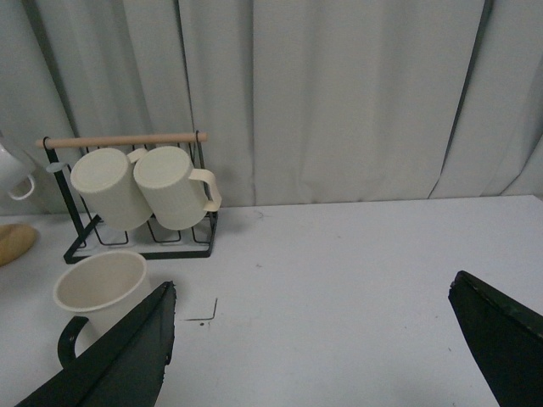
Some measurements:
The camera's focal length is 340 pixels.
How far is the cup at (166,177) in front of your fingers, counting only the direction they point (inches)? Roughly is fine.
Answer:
Roughly 12 inches.
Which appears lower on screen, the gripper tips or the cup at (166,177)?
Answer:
The gripper tips.
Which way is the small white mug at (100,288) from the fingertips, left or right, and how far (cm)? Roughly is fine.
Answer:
21 centimetres left.
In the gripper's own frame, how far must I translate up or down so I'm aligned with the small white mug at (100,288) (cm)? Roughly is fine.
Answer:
22 centimetres down.
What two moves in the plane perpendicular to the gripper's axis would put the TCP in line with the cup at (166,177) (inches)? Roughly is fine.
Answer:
6 inches left, then 4 inches down.
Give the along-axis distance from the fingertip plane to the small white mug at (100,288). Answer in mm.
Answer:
Roughly 224 millimetres.
